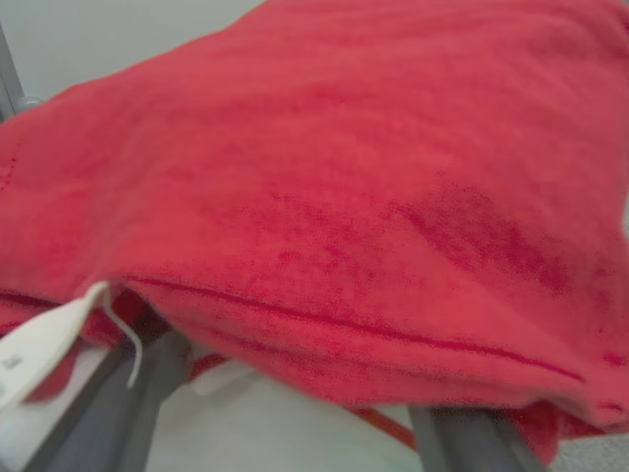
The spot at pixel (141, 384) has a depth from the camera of 0.071 m.
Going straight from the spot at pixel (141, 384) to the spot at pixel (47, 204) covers 0.055 m.
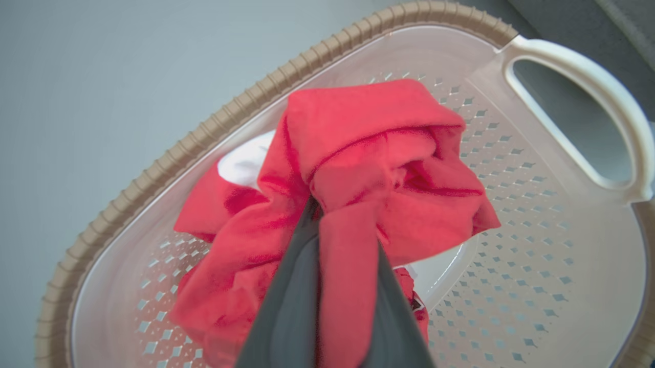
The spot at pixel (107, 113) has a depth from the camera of 0.274 m.
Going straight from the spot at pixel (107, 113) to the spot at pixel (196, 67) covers 0.113 m.
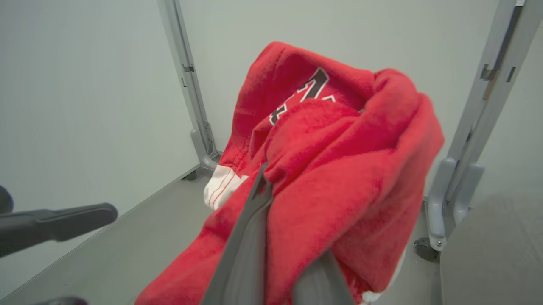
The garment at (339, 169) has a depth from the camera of 0.073 m.
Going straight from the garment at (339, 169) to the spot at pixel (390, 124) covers 0.026 m.
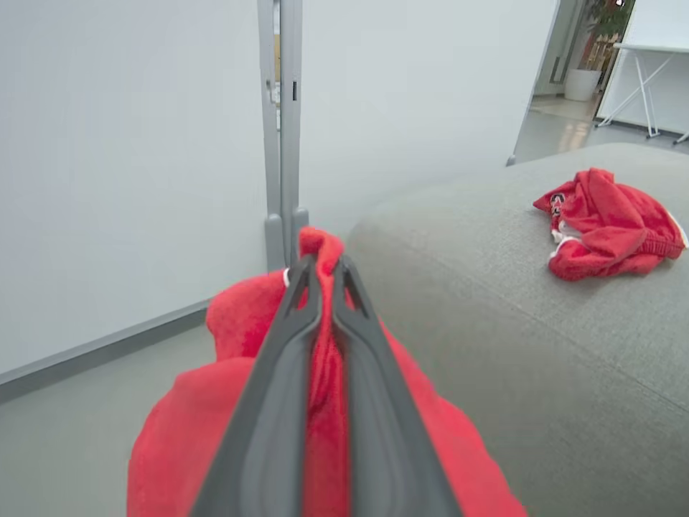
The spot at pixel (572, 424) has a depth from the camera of 0.343 m.
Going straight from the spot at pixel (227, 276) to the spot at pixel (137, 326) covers 0.197 m.
